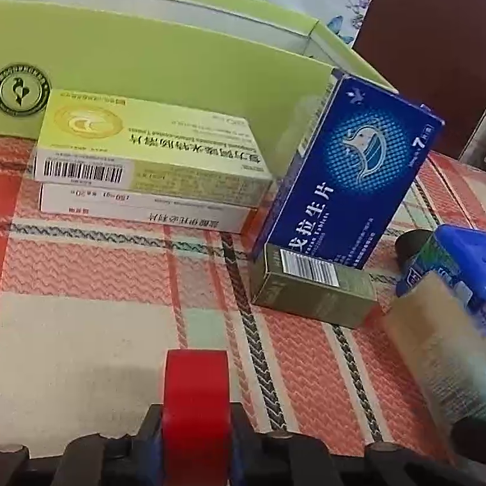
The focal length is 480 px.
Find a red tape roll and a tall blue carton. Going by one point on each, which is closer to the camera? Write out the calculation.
Red tape roll: pixel (197, 386), depth ≈ 13.3 cm
Tall blue carton: pixel (367, 142), depth ≈ 20.3 cm
Depths: 13.3 < 20.3
Closer to the camera: red tape roll
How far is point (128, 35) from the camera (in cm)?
22.7
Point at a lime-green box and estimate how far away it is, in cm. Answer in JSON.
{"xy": [112, 142], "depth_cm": 22.0}
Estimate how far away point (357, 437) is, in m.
0.195
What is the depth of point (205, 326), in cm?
21.2
